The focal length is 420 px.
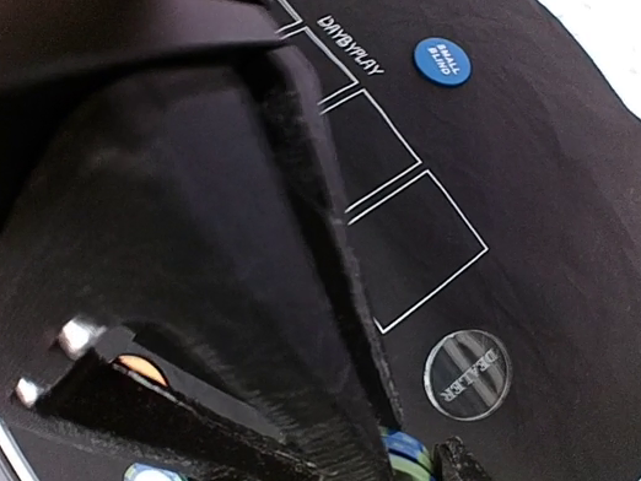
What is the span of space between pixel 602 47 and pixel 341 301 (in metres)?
0.463

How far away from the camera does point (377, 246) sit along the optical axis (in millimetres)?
266

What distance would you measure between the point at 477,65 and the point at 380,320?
0.224 m

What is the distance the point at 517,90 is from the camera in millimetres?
309

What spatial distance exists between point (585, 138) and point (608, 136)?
3.2 cm

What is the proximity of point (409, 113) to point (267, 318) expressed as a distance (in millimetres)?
281

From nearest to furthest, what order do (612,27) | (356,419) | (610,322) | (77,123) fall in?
(77,123), (356,419), (610,322), (612,27)

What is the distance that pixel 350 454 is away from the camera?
0.060 meters

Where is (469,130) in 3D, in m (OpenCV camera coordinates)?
(0.111, -0.083, 0.293)

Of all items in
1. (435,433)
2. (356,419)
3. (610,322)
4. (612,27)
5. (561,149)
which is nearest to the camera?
(356,419)

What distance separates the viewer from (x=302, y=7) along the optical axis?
310 mm

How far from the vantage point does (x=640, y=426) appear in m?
0.247

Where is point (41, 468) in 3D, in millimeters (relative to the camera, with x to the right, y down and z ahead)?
(-190, 150, 209)

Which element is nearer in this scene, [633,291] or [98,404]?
[98,404]

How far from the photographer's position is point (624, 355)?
0.260 m

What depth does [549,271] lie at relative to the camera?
271 mm

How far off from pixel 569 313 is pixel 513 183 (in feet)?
0.346

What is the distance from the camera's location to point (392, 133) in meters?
0.287

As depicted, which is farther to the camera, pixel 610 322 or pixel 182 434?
pixel 610 322

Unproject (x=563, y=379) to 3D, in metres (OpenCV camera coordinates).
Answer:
(0.172, 0.100, 0.253)

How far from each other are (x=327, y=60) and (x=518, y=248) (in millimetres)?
198

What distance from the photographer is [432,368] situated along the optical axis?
0.811 feet
